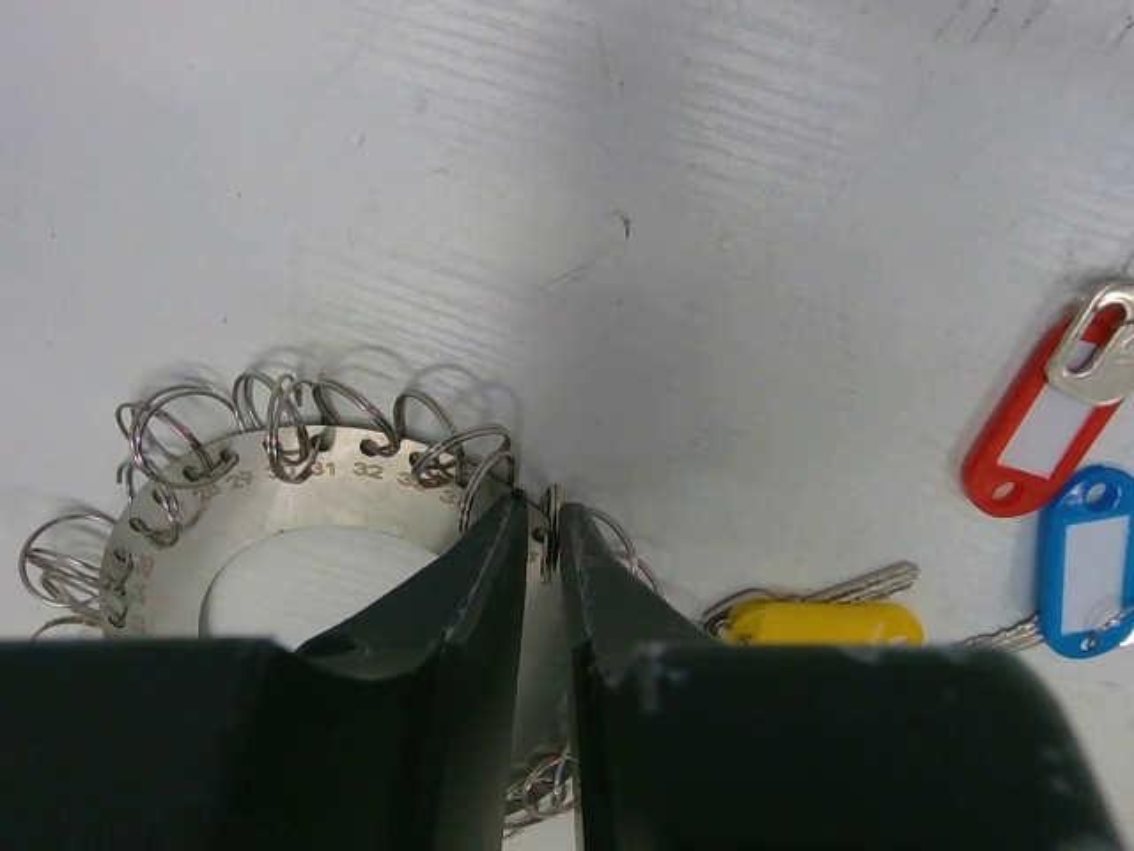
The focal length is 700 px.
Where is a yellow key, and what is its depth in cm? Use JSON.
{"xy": [757, 621], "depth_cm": 17.0}
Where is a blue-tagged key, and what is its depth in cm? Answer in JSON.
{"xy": [1085, 527], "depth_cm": 15.4}
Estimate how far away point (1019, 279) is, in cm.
13.5
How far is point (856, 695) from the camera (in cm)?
3.2
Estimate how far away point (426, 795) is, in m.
0.064
